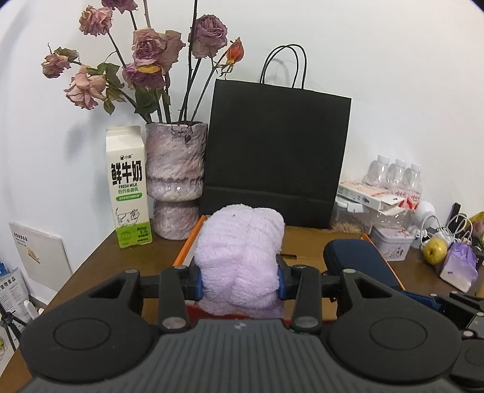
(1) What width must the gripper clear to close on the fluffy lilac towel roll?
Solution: 4.5 centimeters
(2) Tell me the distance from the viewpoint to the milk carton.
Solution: 37.6 centimeters
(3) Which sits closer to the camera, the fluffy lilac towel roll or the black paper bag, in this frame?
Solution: The fluffy lilac towel roll
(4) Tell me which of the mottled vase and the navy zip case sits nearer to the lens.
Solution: The navy zip case
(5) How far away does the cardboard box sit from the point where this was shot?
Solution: 41.9 centimeters
